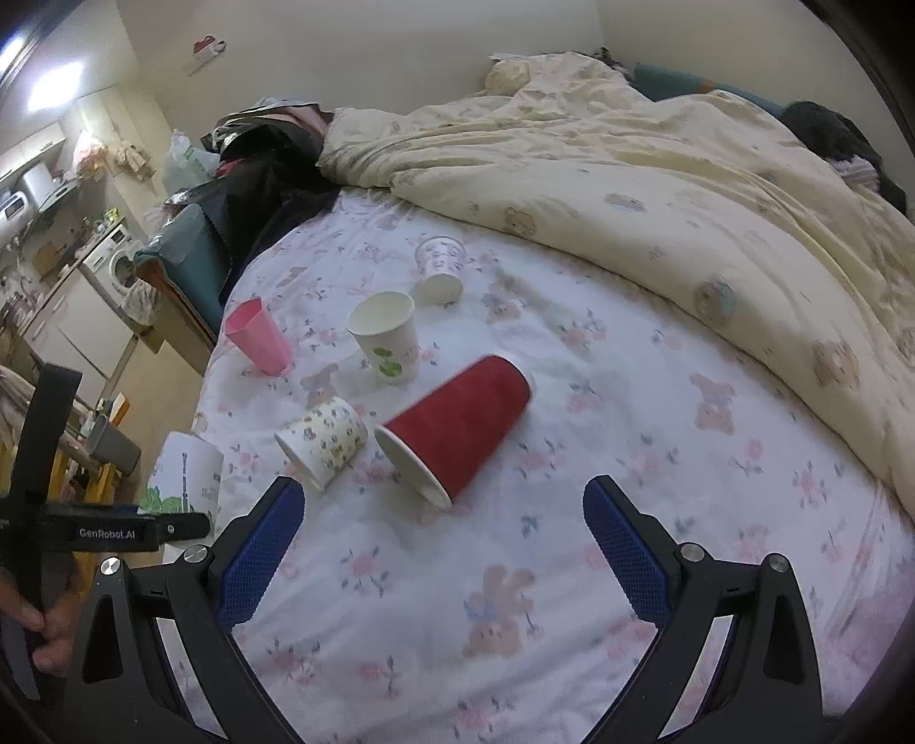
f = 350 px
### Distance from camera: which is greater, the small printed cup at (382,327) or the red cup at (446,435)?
small printed cup

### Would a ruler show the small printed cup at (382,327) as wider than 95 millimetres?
No.

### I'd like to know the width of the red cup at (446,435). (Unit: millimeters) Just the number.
68

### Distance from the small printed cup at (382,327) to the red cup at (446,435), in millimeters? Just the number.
138

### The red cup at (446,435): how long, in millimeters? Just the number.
134

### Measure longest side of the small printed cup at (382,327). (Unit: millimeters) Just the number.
96

